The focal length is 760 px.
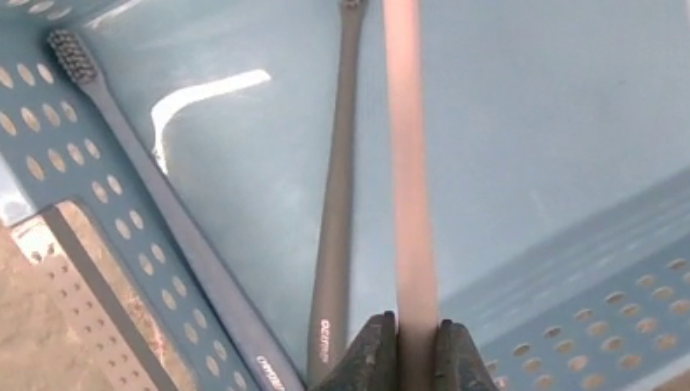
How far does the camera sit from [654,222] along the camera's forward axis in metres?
0.316

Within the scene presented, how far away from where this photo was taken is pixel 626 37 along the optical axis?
1.000 ft

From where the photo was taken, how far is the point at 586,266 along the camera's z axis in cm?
32.0

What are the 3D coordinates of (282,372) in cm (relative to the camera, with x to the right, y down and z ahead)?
(-2.6, 7.4, 31.7)

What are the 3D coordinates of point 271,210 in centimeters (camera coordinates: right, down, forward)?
(-2.9, 0.6, 31.3)

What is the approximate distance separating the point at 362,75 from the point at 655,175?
0.435 ft

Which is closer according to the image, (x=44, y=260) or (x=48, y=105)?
(x=44, y=260)

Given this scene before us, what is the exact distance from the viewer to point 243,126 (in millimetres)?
307

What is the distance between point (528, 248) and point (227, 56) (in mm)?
145

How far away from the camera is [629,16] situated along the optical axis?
11.95 inches

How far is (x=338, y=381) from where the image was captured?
0.350ft

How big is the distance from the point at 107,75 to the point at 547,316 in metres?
0.198

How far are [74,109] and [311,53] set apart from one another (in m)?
0.089

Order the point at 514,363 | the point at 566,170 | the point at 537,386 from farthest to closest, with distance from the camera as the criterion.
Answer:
the point at 566,170
the point at 514,363
the point at 537,386

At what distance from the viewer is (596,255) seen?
0.319m

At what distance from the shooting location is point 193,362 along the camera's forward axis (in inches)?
10.67

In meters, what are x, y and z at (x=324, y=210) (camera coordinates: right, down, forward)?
(-0.008, 0.006, 0.311)

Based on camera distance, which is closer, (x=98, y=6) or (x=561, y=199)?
(x=98, y=6)

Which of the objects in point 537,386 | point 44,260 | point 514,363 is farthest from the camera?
point 514,363

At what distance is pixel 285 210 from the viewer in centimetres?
31.3

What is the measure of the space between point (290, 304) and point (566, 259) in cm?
12.0

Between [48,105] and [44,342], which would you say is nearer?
[48,105]

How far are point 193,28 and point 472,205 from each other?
12.9cm
